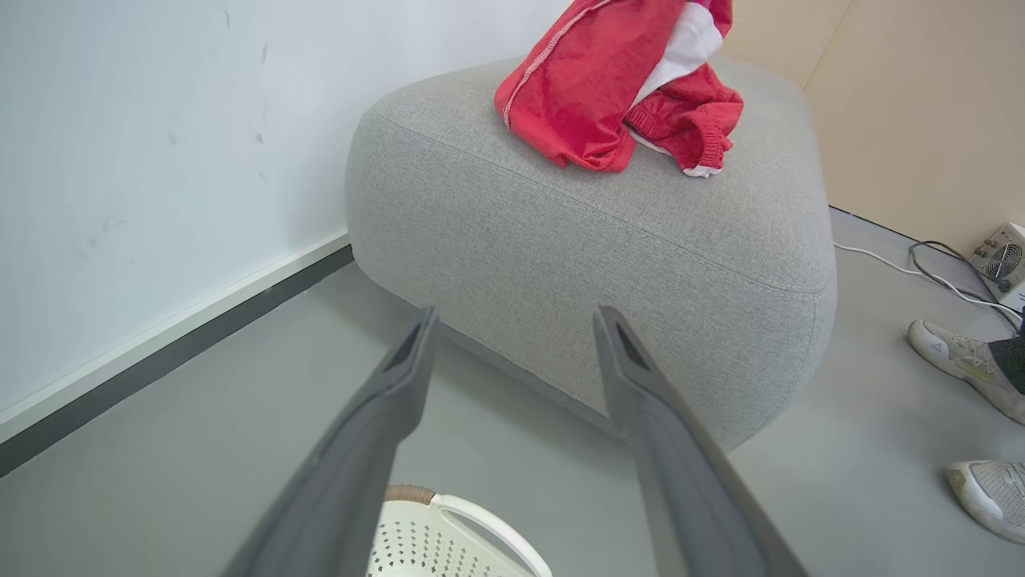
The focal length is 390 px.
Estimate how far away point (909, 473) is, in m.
0.596
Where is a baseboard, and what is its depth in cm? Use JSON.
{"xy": [83, 379], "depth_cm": 40.3}
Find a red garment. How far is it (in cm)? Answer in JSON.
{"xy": [564, 98], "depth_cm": 36.5}
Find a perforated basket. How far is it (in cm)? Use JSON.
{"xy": [428, 546], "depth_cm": 36.8}
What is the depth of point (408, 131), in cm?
41.0
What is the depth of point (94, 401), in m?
0.428
